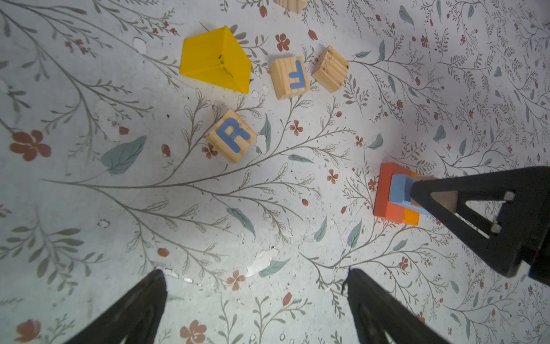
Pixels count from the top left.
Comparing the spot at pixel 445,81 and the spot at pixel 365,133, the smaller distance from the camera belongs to the spot at pixel 365,133.
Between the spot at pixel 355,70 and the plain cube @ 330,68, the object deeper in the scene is the spot at pixel 355,70.
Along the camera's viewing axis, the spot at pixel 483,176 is 142 mm out.
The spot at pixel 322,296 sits 193 mm from the camera.
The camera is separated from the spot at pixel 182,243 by 149 mm.
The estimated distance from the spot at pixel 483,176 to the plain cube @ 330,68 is 146 mm.
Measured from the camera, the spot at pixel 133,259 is 138 mm away.
